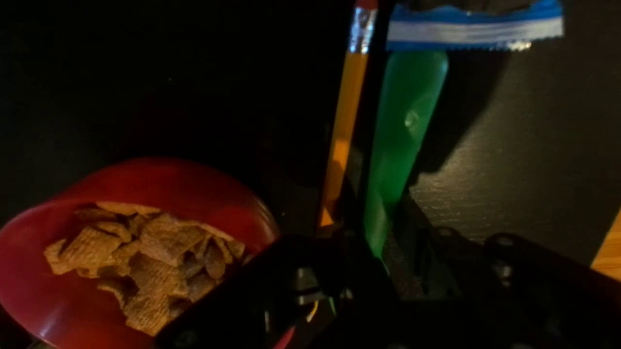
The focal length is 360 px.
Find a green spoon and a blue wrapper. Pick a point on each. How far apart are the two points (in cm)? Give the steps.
Green spoon: at (407, 108), depth ≈ 12.7 cm
Blue wrapper: at (475, 30), depth ≈ 11.1 cm
Offset in the image plane ≈ 2.7 cm
Depth offset = 12.7 - 11.1 = 1.6 cm
Straight-line distance = √(offset in the image plane² + depth offset²) = √(2.7² + 1.6²) = 3.1 cm
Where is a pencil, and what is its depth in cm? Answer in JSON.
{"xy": [348, 104], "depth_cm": 14.4}
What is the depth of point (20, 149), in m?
0.16
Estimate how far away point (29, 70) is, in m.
0.14
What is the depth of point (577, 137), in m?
0.16
